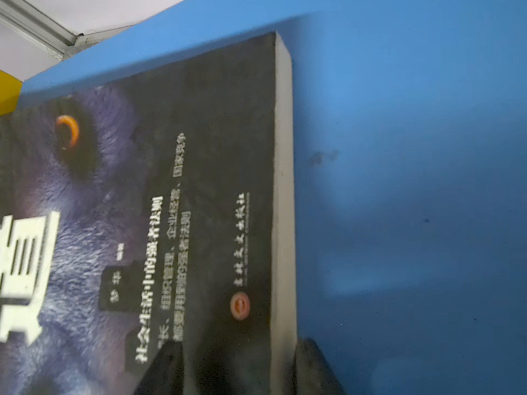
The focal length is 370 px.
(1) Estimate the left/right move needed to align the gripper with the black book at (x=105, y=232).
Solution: Left: 4.7 centimeters.
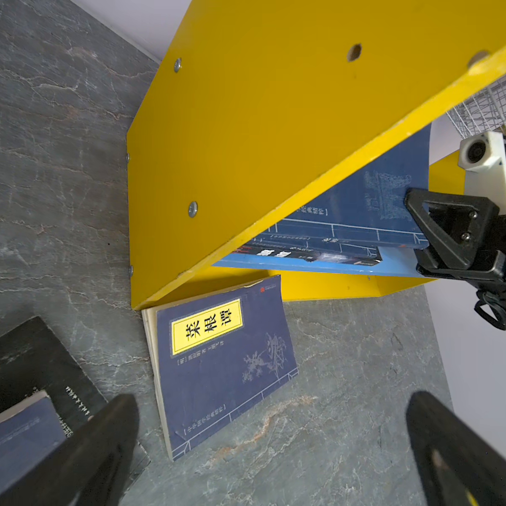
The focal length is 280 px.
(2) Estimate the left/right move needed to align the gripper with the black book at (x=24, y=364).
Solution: Left: 17.5 centimeters.
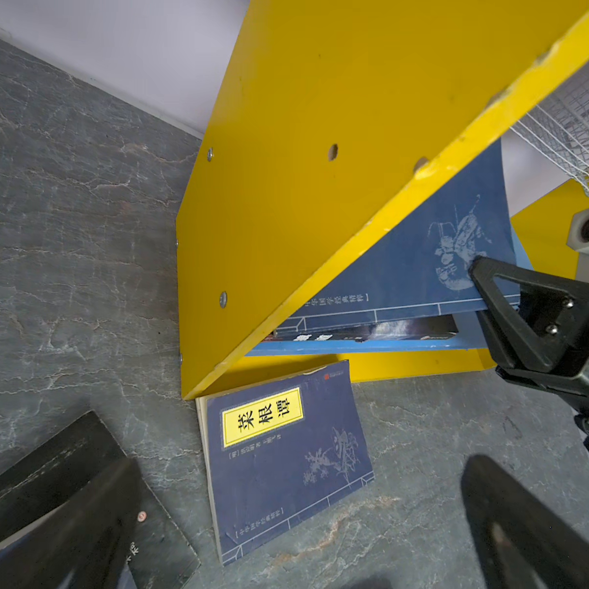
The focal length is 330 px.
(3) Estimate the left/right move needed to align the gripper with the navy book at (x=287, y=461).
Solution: Left: 0.5 centimeters.
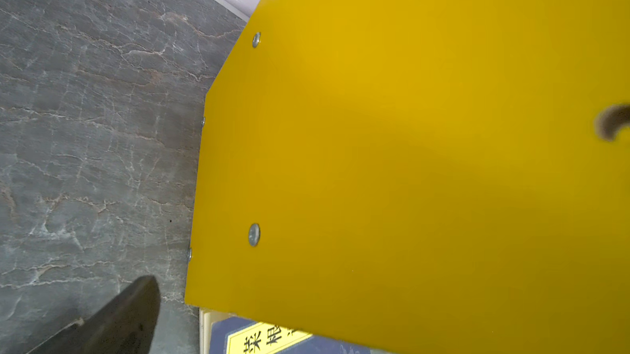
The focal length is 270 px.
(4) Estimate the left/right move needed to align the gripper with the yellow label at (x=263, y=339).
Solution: Left: 1.7 centimeters.
